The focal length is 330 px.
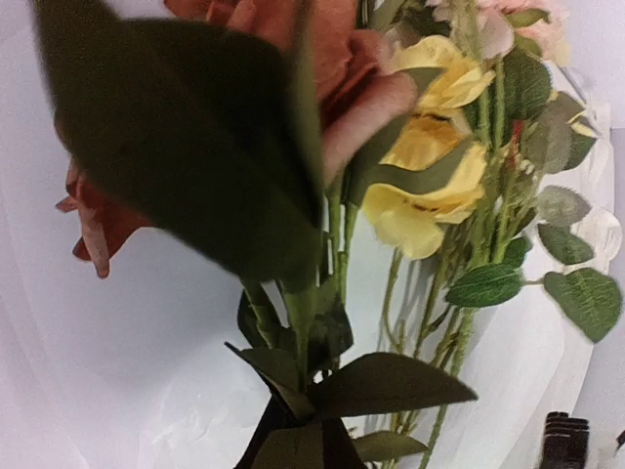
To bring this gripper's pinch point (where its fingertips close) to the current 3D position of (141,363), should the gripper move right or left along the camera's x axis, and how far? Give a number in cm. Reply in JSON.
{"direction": "left", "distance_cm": 6.0}

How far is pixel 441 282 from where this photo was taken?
164mm

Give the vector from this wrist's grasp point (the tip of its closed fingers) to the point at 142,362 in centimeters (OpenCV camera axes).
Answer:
(-5.9, -0.3, 1.1)

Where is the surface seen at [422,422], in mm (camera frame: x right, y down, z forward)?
(76, 125, 181)

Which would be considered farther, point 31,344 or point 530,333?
point 530,333

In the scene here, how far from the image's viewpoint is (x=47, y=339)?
87 millimetres

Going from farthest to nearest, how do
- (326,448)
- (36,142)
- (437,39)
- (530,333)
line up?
1. (530,333)
2. (437,39)
3. (36,142)
4. (326,448)

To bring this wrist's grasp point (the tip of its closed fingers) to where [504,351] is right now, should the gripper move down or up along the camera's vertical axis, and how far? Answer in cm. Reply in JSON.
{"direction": "down", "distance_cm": 4.9}

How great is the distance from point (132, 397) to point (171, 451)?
3.2 cm

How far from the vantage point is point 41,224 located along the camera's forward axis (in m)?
0.086

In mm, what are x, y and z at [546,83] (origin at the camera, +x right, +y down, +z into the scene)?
(124, -74, 128)

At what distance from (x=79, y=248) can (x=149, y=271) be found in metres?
0.026

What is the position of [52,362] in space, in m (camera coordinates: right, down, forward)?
(-0.089, 0.047, 0.088)

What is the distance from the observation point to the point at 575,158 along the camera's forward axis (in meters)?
0.116

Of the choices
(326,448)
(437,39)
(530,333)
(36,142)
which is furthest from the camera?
(530,333)

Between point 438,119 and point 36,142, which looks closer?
point 36,142

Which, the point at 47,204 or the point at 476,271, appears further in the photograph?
the point at 476,271

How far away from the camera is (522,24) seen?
120 mm

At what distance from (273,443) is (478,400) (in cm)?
23.0

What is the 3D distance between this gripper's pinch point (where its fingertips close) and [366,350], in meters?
0.066

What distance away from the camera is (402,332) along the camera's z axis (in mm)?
163

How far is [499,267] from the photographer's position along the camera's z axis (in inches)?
4.64

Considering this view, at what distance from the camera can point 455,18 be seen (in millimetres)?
126

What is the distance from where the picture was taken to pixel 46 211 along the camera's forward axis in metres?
0.087

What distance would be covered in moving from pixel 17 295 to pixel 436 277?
18.6cm

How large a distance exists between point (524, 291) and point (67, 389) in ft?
1.014
